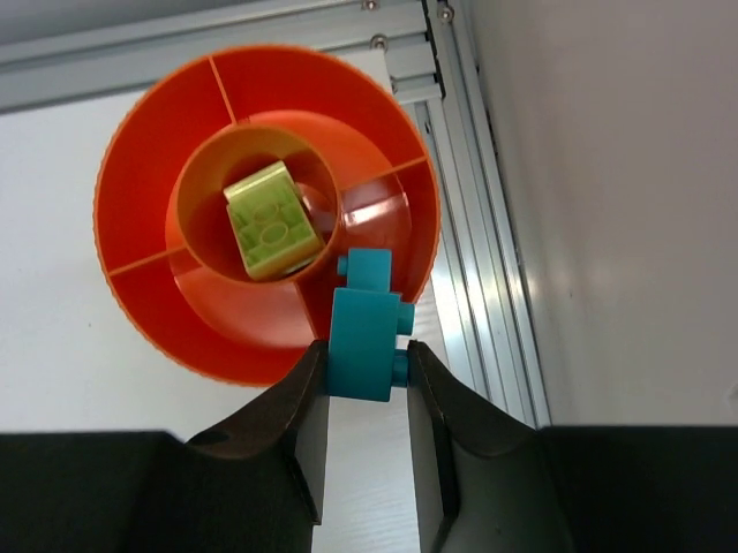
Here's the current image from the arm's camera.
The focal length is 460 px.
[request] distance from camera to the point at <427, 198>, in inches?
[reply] 8.2
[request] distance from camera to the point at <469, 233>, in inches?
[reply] 12.6
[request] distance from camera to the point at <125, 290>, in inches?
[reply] 7.7
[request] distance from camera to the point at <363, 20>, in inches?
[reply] 12.2
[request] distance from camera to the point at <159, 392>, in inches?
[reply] 11.1
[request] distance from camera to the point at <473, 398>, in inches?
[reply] 3.6
